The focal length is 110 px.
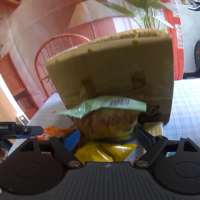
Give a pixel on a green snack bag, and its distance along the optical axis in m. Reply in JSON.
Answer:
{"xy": [107, 114], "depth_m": 0.181}

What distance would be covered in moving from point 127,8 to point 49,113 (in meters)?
0.625

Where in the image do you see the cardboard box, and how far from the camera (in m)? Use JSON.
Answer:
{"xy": [113, 69], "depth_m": 0.216}

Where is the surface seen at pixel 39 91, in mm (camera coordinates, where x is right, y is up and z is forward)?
(-405, 57, 698)

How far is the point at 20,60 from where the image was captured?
22.12 inches

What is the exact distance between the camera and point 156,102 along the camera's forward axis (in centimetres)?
23.1

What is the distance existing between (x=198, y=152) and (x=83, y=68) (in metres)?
0.235

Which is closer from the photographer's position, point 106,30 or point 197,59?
point 106,30

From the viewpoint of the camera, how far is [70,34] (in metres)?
0.500

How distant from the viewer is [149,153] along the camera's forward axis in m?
0.064

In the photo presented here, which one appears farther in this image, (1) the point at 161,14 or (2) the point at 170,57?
(1) the point at 161,14

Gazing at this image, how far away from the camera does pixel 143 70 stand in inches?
7.81

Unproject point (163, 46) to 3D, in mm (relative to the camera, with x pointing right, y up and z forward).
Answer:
(106, 91, 158)

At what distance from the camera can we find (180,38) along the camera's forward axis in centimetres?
45.8

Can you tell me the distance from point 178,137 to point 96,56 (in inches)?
10.16

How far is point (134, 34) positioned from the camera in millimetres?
325

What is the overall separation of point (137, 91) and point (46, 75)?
0.581 meters

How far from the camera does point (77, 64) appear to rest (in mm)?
233
